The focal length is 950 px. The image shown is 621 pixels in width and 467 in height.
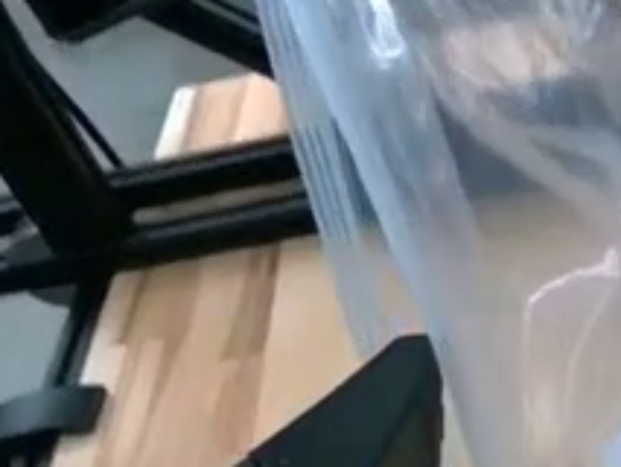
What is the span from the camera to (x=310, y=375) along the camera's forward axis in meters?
0.45

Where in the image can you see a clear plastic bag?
[523,293]

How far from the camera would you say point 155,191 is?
0.57 meters

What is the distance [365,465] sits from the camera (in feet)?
0.24

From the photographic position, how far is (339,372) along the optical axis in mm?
445

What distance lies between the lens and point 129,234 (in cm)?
55.2

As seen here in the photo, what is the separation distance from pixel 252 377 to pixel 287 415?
0.04 m

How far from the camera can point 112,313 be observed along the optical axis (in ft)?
1.75

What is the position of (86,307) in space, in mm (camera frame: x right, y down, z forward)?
(-116, 40, 544)

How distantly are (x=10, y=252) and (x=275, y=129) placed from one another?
166 mm

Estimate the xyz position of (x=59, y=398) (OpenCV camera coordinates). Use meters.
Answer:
(-0.115, 0.079, 0.485)

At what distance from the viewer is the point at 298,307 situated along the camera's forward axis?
0.49 meters

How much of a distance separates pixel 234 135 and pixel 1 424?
22.6cm

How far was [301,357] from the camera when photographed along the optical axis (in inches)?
18.17
